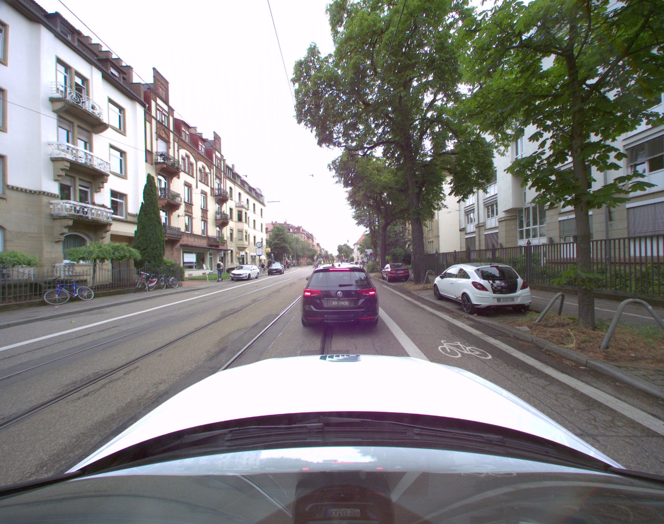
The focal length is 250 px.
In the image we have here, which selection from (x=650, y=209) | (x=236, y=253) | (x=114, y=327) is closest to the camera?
(x=114, y=327)

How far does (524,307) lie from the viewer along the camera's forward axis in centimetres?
716

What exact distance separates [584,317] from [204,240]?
35.3m

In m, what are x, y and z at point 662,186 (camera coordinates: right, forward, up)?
(14.79, 11.27, 3.32)

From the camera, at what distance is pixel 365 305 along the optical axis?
509 centimetres

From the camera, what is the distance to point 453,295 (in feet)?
27.7

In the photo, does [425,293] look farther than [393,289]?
No

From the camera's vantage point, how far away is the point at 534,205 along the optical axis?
4.99 metres

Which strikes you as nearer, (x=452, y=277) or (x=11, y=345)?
(x=11, y=345)

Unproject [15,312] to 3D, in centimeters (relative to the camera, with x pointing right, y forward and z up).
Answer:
(-1077, 833, -171)

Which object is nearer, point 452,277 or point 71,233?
point 452,277

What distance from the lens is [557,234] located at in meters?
16.5

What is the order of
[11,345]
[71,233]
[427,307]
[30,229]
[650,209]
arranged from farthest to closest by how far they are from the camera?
1. [71,233]
2. [30,229]
3. [650,209]
4. [427,307]
5. [11,345]

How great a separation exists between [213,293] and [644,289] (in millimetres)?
17016

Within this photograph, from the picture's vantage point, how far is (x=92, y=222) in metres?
16.3

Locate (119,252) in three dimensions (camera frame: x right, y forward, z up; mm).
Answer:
(-12039, 13794, 461)

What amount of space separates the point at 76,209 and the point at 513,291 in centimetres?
2388

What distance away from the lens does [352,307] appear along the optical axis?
199 inches

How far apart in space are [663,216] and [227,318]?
18548mm

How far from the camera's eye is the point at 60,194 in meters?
15.3

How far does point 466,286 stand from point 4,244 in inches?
875

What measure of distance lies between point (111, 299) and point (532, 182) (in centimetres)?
1576

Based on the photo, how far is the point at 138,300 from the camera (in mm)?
11389
